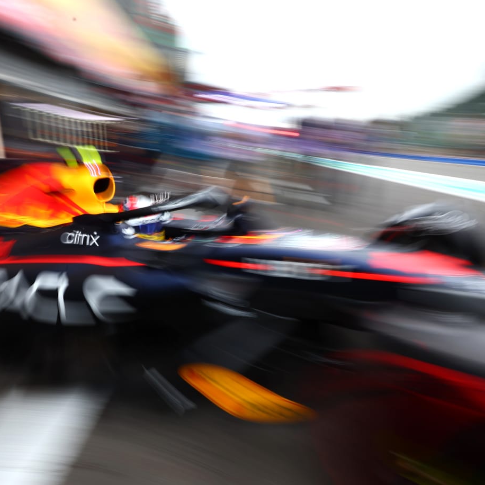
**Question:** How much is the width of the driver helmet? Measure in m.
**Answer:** ~0.29 m.

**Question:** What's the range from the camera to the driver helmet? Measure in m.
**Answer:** ~2.59 m.

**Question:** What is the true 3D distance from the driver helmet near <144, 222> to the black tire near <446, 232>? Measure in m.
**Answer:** ~1.65 m.

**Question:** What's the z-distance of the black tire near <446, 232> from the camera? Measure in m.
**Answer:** ~2.11 m.

